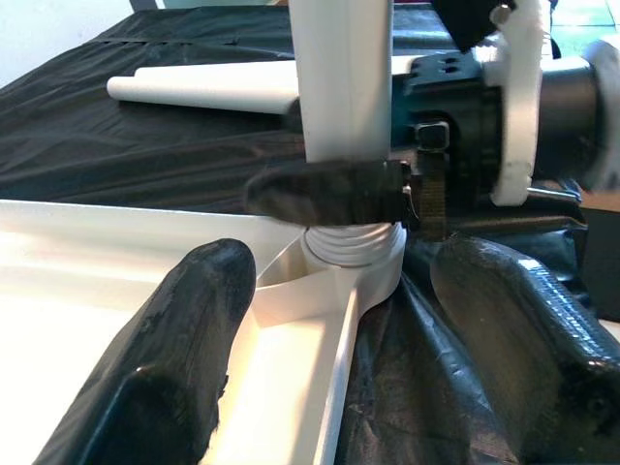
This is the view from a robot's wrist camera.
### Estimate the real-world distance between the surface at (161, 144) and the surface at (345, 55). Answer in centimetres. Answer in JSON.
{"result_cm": 29.5}

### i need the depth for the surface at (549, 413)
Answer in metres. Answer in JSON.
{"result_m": 0.062}

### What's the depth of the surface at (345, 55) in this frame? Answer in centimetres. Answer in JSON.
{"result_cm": 14.6}

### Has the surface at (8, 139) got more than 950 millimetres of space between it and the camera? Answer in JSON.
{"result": false}

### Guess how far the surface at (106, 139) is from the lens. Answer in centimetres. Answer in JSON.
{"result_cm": 41.8}

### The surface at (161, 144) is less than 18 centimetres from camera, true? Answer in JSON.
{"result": false}

